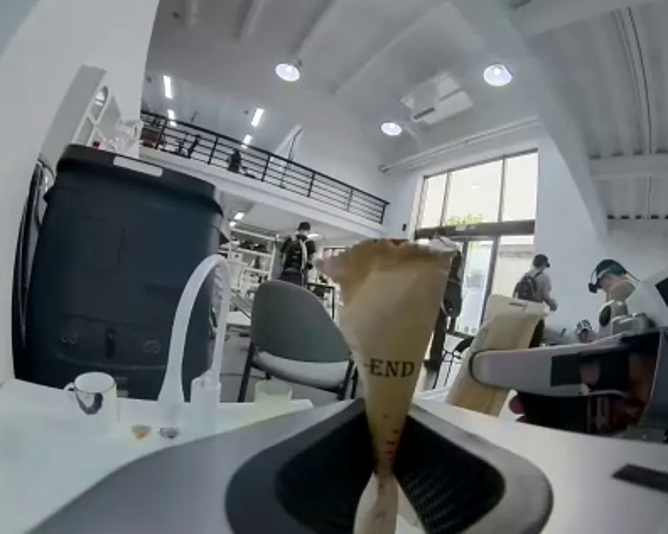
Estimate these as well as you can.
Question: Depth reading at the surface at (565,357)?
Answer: around 0.4 ft

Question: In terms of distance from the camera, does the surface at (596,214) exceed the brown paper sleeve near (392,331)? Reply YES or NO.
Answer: YES

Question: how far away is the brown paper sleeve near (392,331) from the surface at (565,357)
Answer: around 0.4 ft

